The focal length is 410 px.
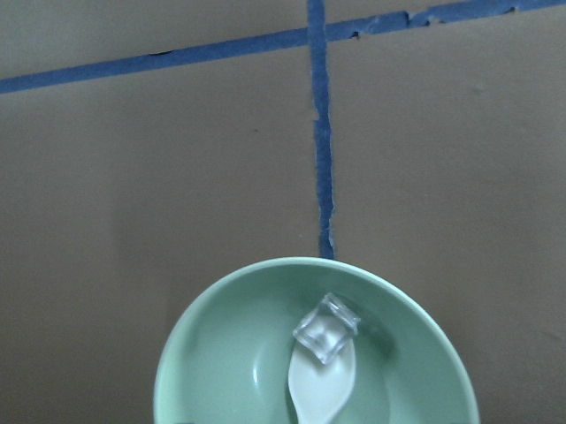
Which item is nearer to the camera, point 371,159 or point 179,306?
point 371,159

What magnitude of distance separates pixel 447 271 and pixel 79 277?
0.725ft

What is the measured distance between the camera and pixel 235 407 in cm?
20.8

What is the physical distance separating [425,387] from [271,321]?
0.263 feet

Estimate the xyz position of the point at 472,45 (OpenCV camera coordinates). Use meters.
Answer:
(0.096, -0.084, 0.207)

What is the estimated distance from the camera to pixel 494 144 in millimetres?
204

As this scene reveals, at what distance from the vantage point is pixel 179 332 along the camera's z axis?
181 millimetres

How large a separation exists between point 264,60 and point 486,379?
0.206m

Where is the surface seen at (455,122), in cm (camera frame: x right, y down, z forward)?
(8.8, -4.5, 20.9)

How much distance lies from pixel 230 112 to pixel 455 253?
0.145m

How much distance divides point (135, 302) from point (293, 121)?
145 millimetres

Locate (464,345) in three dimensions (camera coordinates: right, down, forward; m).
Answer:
(0.091, 0.068, 0.206)

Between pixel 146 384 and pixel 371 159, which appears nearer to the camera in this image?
pixel 371 159

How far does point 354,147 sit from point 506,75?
0.269 ft

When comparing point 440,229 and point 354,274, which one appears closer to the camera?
point 354,274

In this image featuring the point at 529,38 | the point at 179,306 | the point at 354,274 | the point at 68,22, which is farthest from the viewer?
the point at 68,22

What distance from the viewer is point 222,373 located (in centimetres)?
20.5

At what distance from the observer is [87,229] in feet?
0.853

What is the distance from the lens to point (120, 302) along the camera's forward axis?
254 millimetres

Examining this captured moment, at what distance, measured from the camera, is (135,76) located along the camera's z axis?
0.253 m

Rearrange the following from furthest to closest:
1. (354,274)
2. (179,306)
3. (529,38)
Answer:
(179,306), (529,38), (354,274)

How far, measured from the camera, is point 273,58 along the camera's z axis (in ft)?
0.761

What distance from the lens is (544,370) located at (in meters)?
0.198
